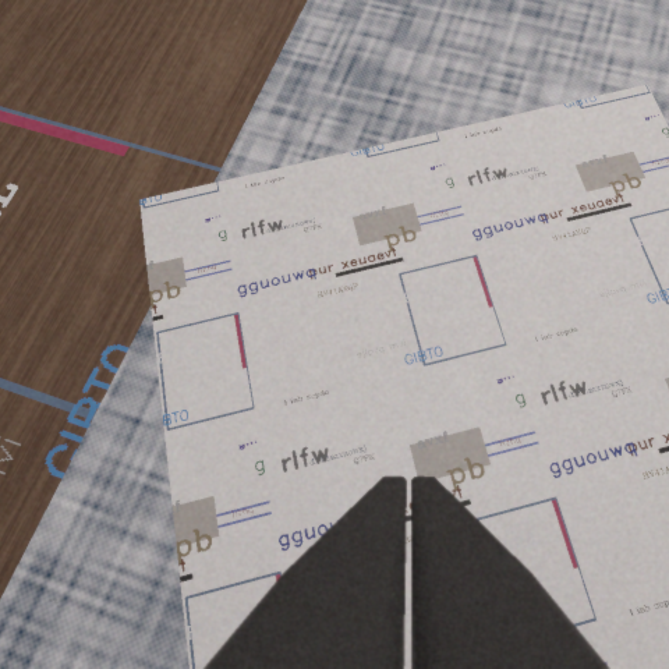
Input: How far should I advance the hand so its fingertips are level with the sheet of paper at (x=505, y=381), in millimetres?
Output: 58 mm
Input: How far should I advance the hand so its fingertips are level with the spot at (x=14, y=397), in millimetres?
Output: 61 mm
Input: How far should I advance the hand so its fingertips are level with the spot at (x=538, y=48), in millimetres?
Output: 135 mm
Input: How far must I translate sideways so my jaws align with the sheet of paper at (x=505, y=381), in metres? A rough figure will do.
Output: 0.03 m to the right
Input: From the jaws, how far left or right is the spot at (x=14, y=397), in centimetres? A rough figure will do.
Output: 14 cm to the left
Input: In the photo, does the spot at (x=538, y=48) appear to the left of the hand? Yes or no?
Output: no
